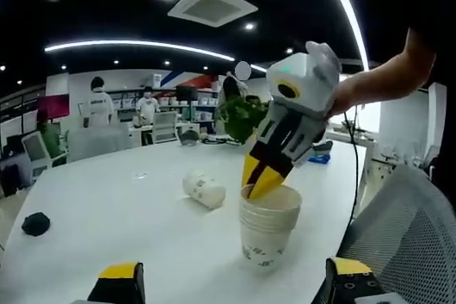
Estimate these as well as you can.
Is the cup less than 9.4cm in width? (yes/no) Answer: Yes.
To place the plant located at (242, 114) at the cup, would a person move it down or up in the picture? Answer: down
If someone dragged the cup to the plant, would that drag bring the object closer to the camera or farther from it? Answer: farther
